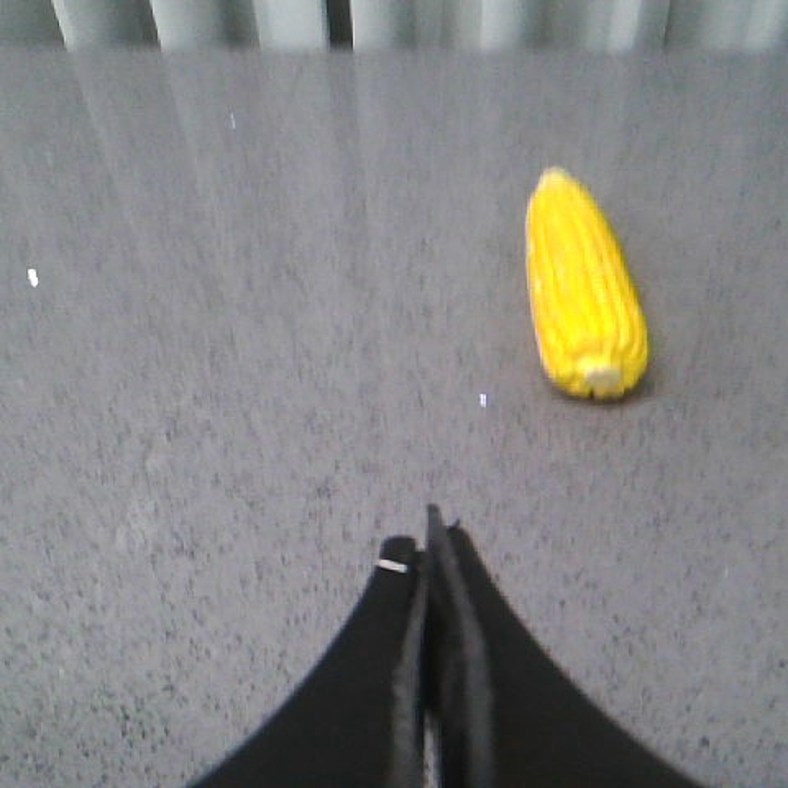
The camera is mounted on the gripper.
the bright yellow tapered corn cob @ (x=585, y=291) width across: 5.1 centimetres
